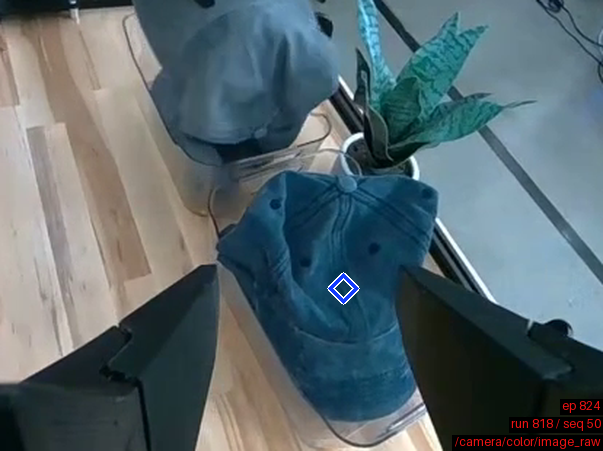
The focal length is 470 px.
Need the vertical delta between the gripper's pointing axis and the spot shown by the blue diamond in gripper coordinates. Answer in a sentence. Go 158 mm down.
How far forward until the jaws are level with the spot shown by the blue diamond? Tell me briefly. Looks like 259 mm.
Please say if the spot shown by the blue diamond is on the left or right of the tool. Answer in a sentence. For the spot shown by the blue diamond, it's right.
